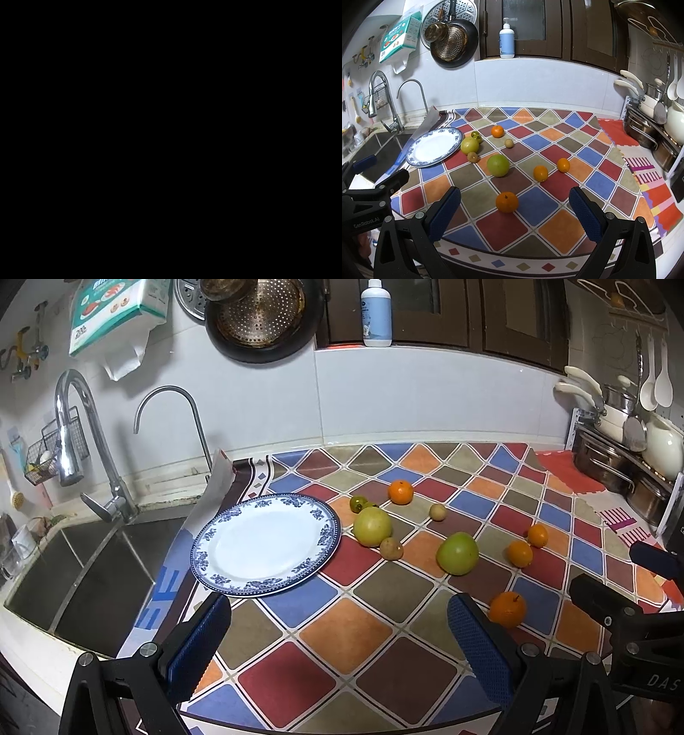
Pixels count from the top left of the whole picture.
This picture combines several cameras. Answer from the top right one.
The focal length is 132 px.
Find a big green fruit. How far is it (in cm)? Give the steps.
Pixel: (498, 165)
Edges: (487, 170), (508, 161)
Size in the image = sqrt((508 - 487)^2 + (170 - 161)^2) = 23 px
Physical size ≈ 4.8 cm
Distance = focal length * physical size / size in the image = 132 * 4.8 / 23 = 27.5 cm
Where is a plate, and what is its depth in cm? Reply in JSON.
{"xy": [435, 146], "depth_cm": 38.6}
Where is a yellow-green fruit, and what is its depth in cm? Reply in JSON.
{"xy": [469, 146], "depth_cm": 33.2}
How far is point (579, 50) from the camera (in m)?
0.425
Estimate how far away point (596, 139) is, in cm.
41.7
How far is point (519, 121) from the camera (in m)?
0.518
